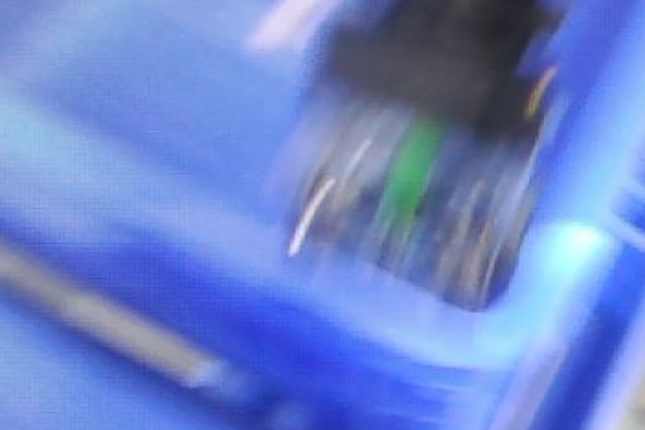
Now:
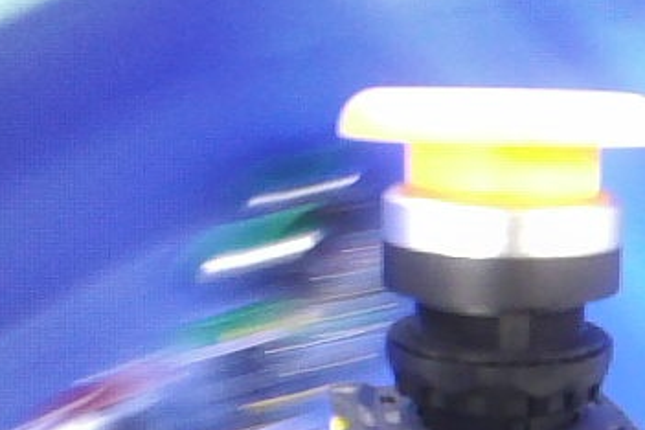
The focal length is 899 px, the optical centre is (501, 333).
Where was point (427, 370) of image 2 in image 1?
moved
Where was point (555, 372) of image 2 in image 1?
moved
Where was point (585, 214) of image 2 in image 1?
moved
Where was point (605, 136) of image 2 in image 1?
moved
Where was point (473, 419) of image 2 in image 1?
moved
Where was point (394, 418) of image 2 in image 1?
moved
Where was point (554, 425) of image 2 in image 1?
moved
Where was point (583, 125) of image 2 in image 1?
moved
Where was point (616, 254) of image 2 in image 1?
moved
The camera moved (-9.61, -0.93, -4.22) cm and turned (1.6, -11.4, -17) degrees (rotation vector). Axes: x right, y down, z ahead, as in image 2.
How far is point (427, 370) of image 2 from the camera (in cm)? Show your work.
Match in image 1: it moved, so can't triangulate
Estimated depth ≈ 10.2 cm
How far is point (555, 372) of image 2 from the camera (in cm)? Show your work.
Match in image 1: it moved, so can't triangulate
Estimated depth ≈ 10.0 cm
